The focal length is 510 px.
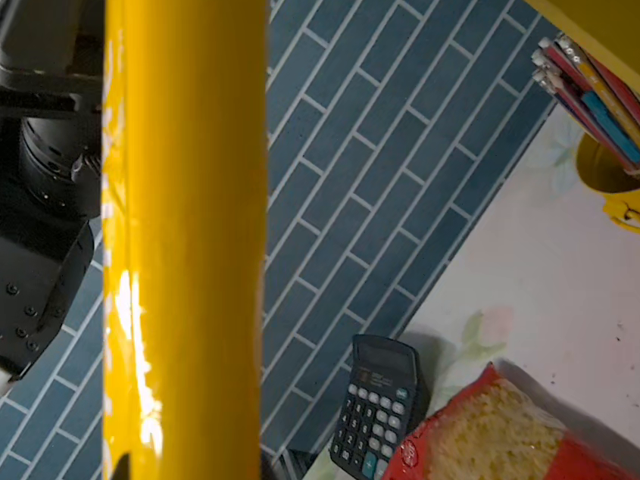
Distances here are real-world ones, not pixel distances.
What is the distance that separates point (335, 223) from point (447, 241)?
0.507 ft

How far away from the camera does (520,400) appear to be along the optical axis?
0.494m

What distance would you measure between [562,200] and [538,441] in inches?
9.88

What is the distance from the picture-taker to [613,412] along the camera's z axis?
18.31 inches

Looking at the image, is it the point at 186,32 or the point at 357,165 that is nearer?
the point at 186,32

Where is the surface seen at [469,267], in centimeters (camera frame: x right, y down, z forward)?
(16.0, 2.6, 66.1)

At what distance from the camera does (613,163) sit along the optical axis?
0.438 m

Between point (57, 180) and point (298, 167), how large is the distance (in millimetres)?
474

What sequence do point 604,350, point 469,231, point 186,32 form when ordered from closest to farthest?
point 186,32 → point 604,350 → point 469,231

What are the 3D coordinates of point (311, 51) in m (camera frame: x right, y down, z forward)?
(-0.012, -0.216, 0.633)

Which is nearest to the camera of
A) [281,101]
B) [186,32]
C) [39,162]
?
[186,32]

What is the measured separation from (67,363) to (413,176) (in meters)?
0.506

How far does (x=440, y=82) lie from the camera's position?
2.279ft

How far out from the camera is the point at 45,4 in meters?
0.104

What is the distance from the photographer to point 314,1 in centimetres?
61.8

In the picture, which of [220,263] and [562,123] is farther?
[562,123]

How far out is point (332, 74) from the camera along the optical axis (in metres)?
0.648

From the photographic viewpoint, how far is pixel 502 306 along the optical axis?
59.7 centimetres

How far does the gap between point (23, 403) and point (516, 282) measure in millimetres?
601

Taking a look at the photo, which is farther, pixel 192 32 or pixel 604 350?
pixel 604 350

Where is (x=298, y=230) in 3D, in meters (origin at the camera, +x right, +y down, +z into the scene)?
(-0.032, -0.012, 0.686)

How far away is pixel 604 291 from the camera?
51.9 cm

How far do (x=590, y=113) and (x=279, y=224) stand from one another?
36.3 centimetres
